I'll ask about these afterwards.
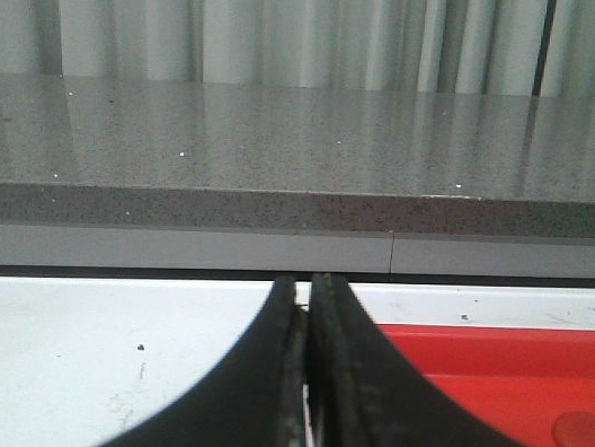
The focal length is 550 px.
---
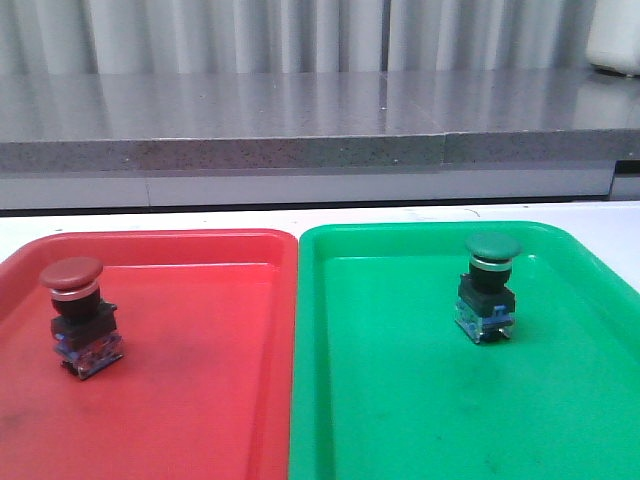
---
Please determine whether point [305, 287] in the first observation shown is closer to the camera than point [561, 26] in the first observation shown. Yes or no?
Yes.

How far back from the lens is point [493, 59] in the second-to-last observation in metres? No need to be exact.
About 1.04 m.

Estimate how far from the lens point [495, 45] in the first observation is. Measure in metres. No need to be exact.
About 1.03 m.

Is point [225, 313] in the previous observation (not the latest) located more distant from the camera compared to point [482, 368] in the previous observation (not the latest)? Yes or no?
Yes.

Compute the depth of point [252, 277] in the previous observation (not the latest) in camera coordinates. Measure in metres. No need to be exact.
About 0.56 m.

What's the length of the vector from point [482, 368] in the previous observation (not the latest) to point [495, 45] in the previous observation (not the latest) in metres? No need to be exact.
About 0.79 m.

